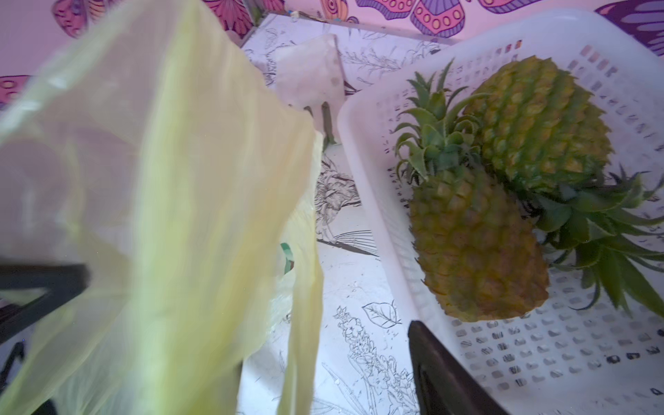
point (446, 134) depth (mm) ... 227
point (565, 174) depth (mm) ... 204
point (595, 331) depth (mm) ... 221
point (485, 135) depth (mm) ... 246
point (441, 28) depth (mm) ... 410
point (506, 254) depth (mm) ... 178
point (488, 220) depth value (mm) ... 188
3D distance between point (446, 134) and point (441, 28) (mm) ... 302
